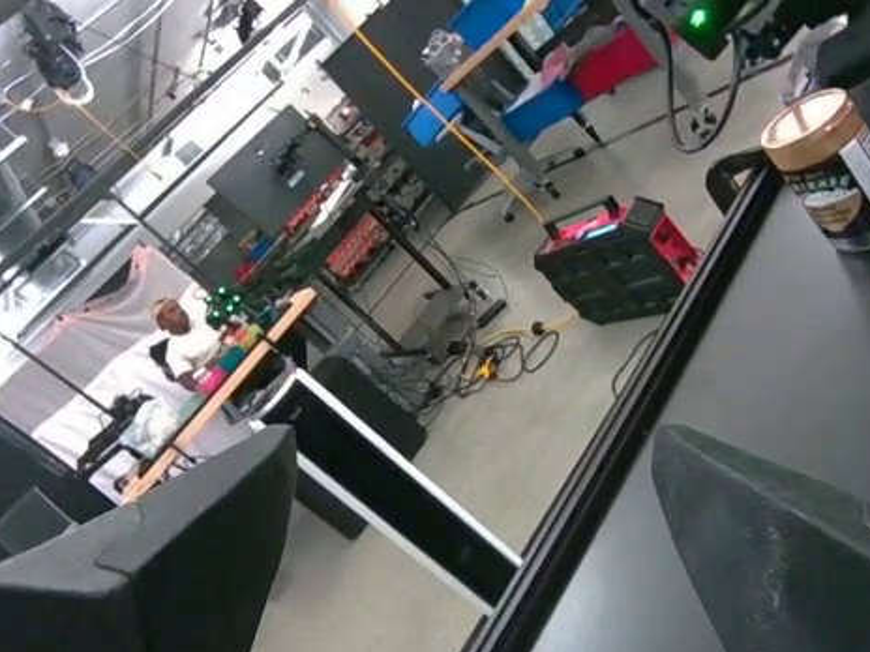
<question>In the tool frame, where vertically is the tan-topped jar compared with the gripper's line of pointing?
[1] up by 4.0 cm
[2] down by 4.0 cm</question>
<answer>[1] up by 4.0 cm</answer>
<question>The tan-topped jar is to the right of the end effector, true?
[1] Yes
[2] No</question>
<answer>[1] Yes</answer>
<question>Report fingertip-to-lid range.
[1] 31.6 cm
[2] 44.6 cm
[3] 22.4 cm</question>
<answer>[2] 44.6 cm</answer>
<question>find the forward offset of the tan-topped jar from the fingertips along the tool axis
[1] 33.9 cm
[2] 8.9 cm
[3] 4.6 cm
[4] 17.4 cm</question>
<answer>[1] 33.9 cm</answer>
